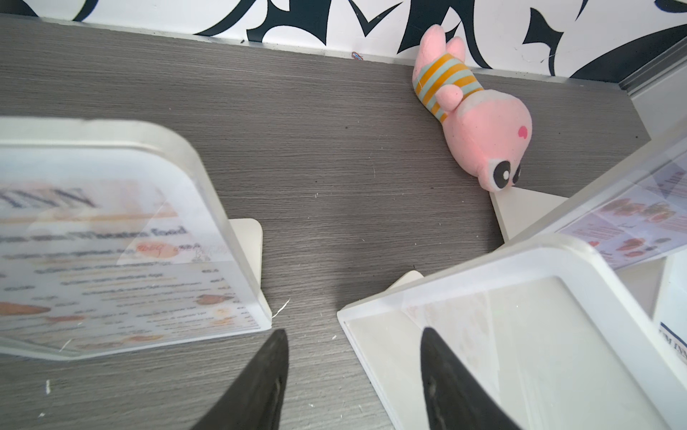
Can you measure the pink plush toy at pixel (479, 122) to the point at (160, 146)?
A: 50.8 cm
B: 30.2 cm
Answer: B
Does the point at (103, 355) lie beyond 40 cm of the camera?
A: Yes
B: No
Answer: B
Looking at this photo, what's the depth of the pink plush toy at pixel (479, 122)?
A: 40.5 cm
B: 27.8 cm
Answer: B
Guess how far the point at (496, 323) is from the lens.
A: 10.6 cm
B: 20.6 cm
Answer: A
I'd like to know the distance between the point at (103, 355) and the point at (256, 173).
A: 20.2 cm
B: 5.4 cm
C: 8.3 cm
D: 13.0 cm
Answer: A
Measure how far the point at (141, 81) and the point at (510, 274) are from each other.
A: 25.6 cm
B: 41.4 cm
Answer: B
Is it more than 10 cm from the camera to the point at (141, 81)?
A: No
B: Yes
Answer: B
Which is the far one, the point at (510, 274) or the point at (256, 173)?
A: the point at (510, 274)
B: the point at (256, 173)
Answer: B
